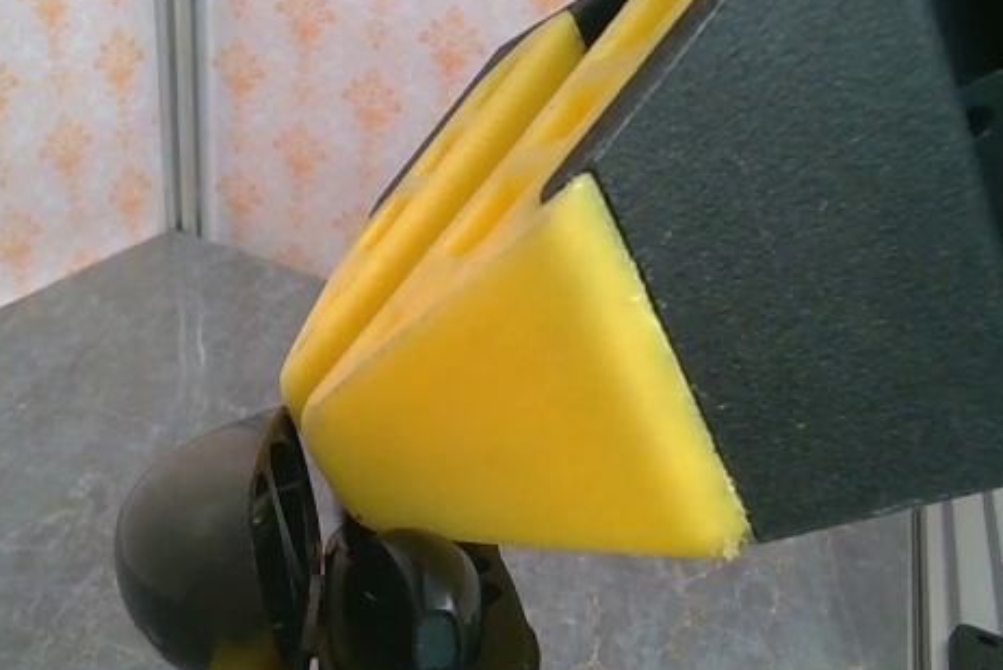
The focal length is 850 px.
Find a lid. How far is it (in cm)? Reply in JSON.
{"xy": [219, 536], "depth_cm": 6.8}
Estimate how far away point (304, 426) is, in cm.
8.4
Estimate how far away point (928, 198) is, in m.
0.07
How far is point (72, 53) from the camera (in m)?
0.71
